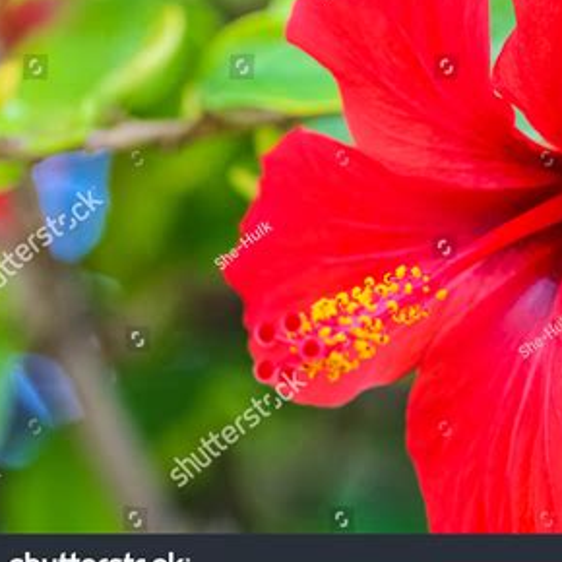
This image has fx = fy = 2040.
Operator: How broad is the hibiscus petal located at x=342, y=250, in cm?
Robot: 4.6 centimeters
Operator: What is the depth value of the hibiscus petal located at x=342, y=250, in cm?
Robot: 38.1 centimeters
